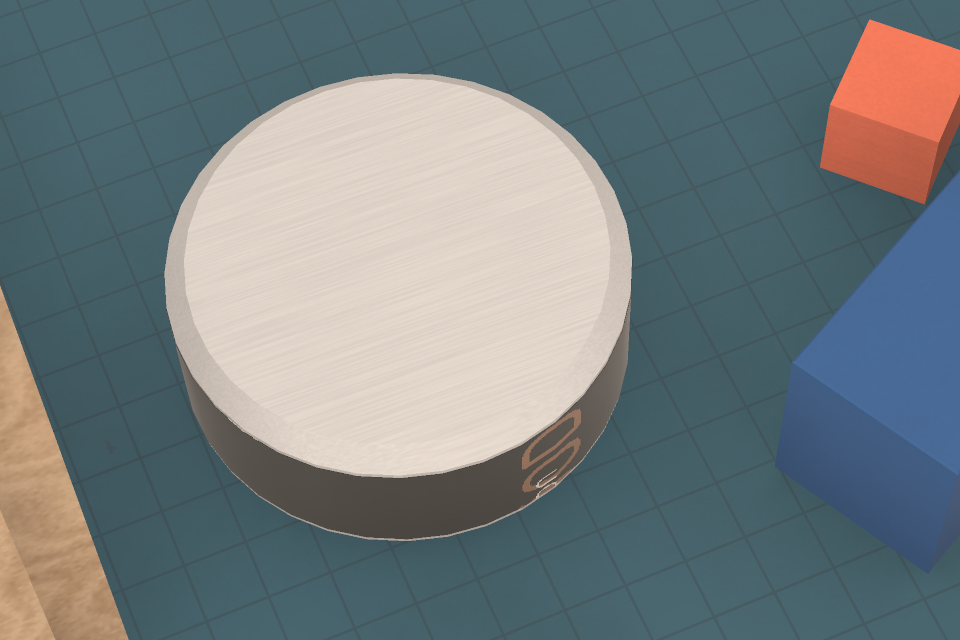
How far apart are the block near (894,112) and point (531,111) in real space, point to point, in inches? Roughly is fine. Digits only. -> 3
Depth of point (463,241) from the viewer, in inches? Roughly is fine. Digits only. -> 19
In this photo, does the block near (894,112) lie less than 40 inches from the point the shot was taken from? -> yep
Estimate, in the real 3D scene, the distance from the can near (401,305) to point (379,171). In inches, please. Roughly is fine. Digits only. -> 1
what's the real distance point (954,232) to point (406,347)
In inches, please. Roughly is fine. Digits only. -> 4
